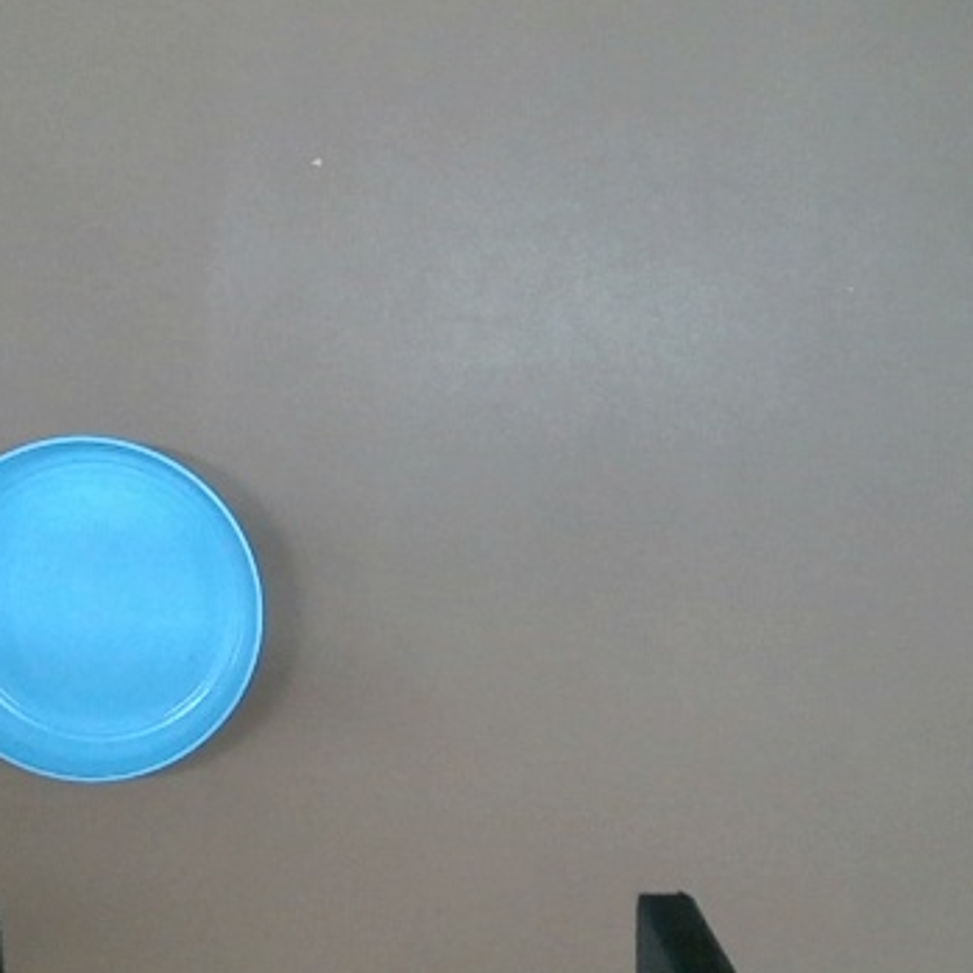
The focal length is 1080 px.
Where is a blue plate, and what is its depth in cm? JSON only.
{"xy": [85, 600], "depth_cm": 62.1}
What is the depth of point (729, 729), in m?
0.65
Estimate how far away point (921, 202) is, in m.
0.61
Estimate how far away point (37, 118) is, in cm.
59.5
